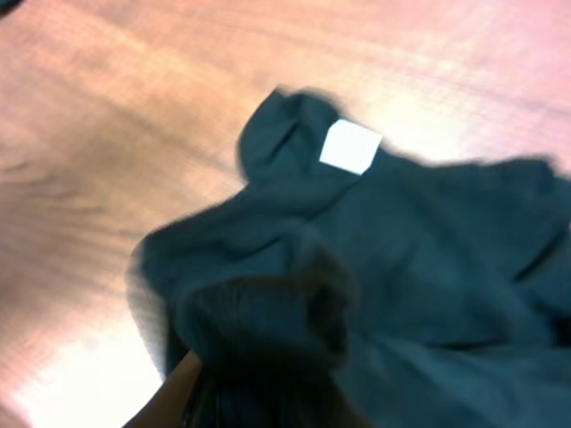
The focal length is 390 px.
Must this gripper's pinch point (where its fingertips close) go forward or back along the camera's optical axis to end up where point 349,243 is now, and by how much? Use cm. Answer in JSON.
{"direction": "forward", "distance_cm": 21.5}

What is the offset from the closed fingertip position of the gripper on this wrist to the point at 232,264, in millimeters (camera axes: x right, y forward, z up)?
(-33, 209, -6)

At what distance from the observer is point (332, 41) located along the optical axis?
1.193ft

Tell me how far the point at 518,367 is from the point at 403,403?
80 millimetres

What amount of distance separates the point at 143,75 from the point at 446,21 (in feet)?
0.943

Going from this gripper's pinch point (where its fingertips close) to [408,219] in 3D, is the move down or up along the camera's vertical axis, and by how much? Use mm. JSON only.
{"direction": "up", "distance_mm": 30}

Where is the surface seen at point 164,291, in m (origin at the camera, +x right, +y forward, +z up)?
(-0.101, 0.313, -0.065)

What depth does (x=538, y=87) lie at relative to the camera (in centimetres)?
34.6

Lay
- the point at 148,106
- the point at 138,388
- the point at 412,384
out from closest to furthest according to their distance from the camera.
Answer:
the point at 412,384
the point at 138,388
the point at 148,106

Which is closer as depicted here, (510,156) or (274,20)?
(510,156)

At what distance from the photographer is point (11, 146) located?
0.356 m

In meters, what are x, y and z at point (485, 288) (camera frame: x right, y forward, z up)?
(0.144, 0.293, -0.054)

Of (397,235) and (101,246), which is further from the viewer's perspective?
(101,246)

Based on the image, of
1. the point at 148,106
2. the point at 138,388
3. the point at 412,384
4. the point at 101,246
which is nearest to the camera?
the point at 412,384

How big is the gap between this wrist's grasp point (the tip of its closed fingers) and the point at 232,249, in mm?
214

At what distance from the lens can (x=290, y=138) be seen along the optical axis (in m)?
0.328

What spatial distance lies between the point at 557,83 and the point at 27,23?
1.688ft

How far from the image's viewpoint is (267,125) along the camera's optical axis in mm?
339

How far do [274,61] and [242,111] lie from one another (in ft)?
0.189

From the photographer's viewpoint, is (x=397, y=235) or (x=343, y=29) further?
(x=343, y=29)

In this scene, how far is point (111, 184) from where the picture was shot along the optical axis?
1.127 feet

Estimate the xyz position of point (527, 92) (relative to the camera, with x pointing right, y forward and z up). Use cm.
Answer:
(20.4, 34.5, 10.3)

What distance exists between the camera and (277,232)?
0.310m

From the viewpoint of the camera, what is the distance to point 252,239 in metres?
0.308

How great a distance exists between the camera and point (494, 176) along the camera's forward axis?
12.50 inches

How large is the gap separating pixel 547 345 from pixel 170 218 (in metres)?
0.300

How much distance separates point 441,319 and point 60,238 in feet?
1.077
